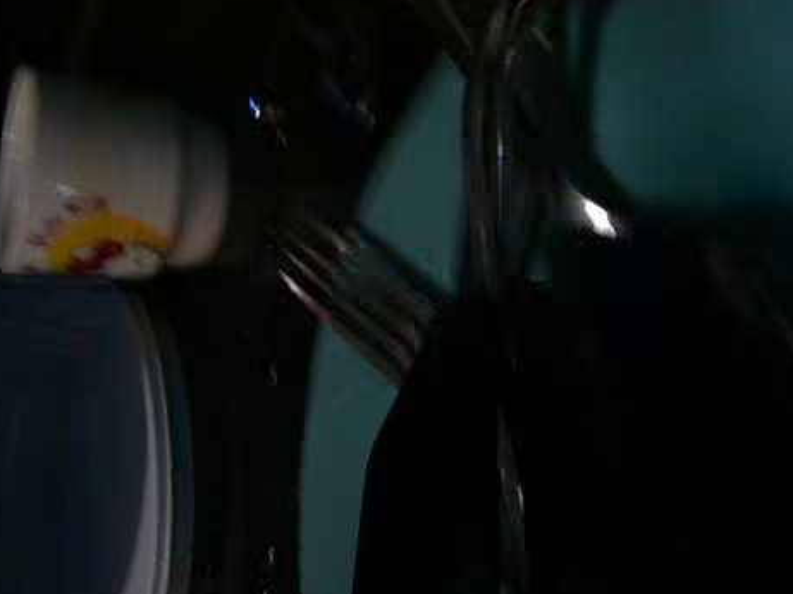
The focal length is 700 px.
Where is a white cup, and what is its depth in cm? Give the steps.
Position in the image: (110, 185)
Endpoints: (103, 275), (123, 94)
Size in pixels = sqrt((123 - 103)**2 + (275 - 94)**2) = 182 px
Physical size ~ 7.7 cm
Depth = focal length * physical size / size in pixels = 700 * 7.7 / 182 = 29.6 cm
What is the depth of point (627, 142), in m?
0.107
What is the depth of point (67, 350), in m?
0.328
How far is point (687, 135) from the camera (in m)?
0.100
